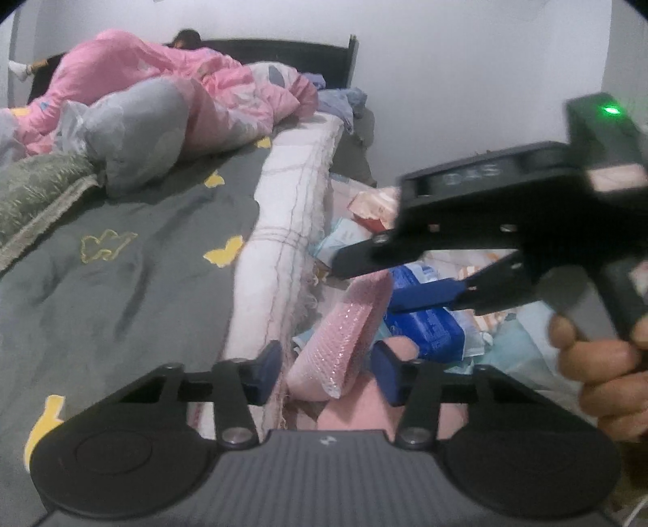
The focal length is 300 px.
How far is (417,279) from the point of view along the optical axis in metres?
0.31

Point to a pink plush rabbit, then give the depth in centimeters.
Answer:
(344,345), 15.6 centimeters

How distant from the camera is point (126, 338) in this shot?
183mm

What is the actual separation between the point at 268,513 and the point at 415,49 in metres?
2.02

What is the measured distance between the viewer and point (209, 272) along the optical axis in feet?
0.84

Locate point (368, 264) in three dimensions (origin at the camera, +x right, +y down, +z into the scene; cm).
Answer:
(2.0, -0.6, 15.4)

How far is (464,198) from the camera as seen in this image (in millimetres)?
91

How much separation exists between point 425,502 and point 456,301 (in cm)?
15.8

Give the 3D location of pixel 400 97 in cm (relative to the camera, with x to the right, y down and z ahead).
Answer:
(44.0, -110.4, 159.0)

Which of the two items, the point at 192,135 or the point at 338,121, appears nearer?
the point at 192,135

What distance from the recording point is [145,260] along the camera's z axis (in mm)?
263

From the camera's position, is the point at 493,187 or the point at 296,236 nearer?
the point at 493,187

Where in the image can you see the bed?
[120, 283]

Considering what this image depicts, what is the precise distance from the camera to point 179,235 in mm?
317

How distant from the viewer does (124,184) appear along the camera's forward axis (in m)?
0.39

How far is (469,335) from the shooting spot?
27.9cm

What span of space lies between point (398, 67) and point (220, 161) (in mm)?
1540

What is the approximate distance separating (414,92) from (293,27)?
863 mm

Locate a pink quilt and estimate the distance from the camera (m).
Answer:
(161, 82), 0.372 m
